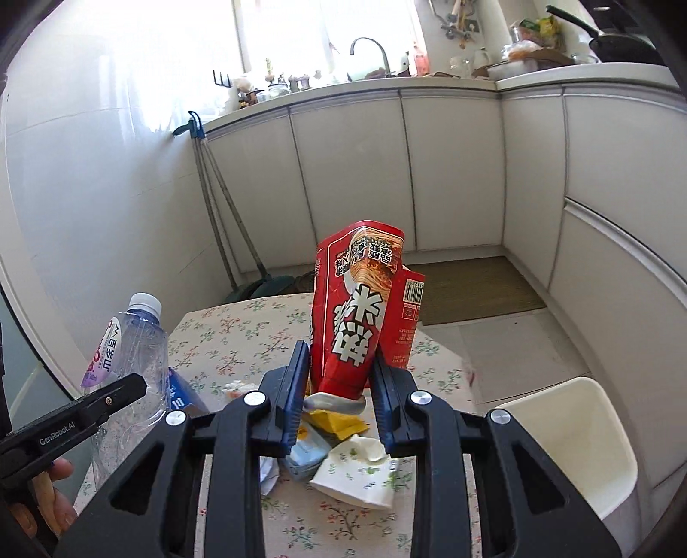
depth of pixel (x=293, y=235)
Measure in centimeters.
106.5 centimeters
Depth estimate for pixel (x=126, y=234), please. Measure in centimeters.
55.3 centimeters
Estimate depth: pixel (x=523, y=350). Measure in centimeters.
61.8 centimeters
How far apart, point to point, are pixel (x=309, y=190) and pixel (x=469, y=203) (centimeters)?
63.2 centimeters
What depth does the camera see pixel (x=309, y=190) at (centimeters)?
95.9 centimeters
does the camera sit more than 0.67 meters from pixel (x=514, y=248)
yes
